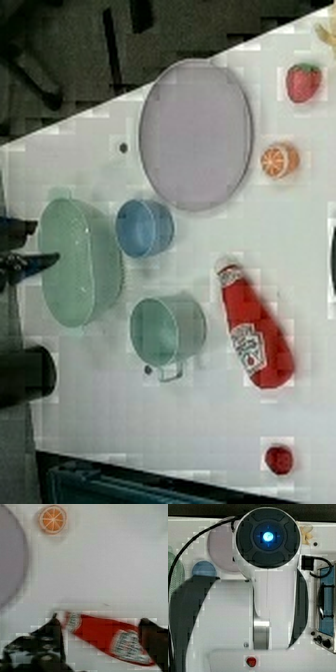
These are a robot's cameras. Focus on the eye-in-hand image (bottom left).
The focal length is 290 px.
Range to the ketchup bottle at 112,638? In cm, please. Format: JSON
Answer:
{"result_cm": 57}
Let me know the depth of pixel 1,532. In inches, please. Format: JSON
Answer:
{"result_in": 20}
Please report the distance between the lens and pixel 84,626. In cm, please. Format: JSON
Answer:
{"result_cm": 57}
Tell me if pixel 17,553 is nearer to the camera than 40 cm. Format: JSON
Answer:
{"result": false}
